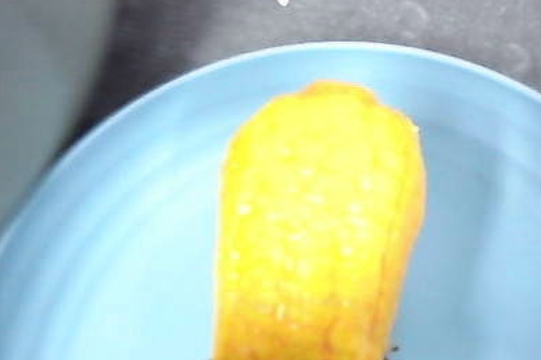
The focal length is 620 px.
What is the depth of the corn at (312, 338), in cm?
11.1
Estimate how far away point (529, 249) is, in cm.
17.3
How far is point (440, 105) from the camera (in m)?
0.177
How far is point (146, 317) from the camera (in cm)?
18.8
